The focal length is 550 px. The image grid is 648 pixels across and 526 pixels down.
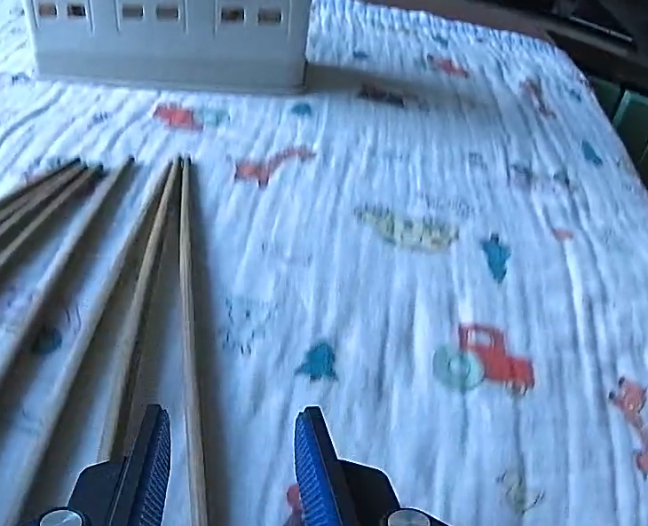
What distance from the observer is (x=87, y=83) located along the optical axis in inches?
12.92

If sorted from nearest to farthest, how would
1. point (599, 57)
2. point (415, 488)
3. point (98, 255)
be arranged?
point (415, 488), point (98, 255), point (599, 57)

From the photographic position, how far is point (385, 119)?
1.117ft

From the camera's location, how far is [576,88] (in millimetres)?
445

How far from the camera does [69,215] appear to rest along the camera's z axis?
23.6cm

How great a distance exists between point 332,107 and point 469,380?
201mm

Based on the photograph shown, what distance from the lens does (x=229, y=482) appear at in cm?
16.5

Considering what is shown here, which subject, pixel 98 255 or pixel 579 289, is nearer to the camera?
pixel 98 255

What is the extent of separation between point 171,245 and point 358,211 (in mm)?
92

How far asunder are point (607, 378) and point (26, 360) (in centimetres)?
24.4

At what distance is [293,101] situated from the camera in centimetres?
33.9

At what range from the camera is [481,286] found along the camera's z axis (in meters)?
0.246

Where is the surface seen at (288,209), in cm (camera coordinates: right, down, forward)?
(-1.6, -2.5, 26.0)

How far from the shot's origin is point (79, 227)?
22.9 centimetres

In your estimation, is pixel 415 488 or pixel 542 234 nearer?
pixel 415 488

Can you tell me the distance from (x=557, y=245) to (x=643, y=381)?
8.7 cm

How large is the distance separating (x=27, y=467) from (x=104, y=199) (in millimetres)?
137

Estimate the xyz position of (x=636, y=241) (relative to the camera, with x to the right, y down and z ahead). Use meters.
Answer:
(0.193, -0.015, 0.297)

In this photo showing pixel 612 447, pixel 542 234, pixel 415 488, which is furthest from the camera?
pixel 542 234

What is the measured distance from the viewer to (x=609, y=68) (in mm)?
642

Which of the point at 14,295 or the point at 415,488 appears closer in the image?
the point at 415,488

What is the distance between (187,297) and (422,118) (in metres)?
0.214

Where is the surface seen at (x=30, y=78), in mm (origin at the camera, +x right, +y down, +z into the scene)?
(-201, -134, 330)
